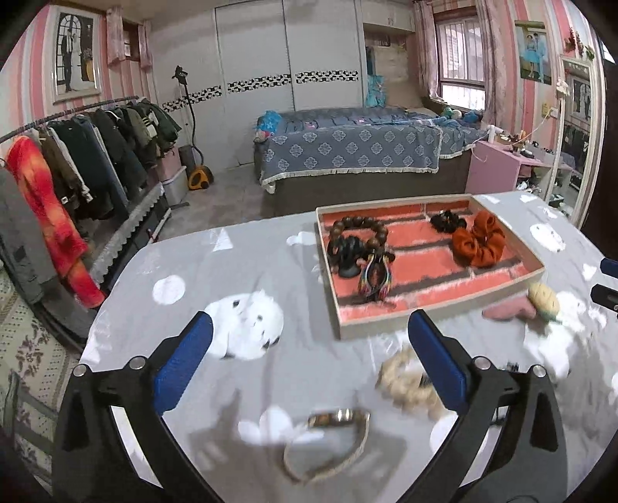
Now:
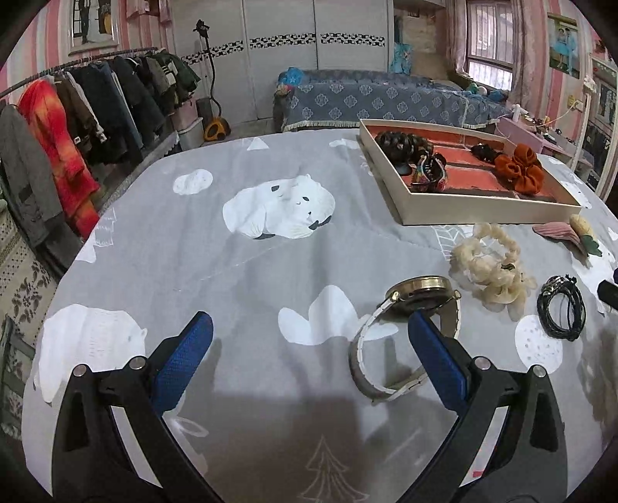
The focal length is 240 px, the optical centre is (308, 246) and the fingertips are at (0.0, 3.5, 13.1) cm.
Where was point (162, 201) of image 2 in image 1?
[144, 310]
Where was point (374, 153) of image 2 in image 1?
[323, 257]
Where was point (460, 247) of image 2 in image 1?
[387, 364]
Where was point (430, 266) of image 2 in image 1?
[359, 382]
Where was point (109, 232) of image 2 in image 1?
[106, 337]
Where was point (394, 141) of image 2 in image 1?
[340, 248]
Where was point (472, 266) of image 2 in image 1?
[389, 388]
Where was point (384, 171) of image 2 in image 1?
[329, 280]
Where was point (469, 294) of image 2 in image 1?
[390, 403]
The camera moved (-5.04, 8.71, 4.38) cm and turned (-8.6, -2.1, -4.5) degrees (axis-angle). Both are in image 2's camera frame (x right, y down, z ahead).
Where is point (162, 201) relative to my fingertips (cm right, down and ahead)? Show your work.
In image 1: (144, 310)
Lens distortion: too large to triangulate
Depth ≈ 25.8 cm
Right of the camera ≈ -18.5 cm
Down from the camera ≈ -5.7 cm
From the fingertips = (right, down, depth) - fingertips = (-18.5, -5.7, 25.8) - (0.0, 3.5, 13.1) = (-18.5, -9.2, 12.7) cm
Would the fingertips close on that exact spot? no
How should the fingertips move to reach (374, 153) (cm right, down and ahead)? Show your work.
In image 1: (323, 257)
Lens distortion: too large to triangulate
Depth ≈ 28.1 cm
Right of the camera ≈ 8.4 cm
Down from the camera ≈ -11.9 cm
From the fingertips = (right, down, depth) - fingertips = (8.4, -11.9, 28.1) - (0.0, 3.5, 13.1) = (8.4, -15.4, 15.0) cm
Would the fingertips close on that exact spot? no
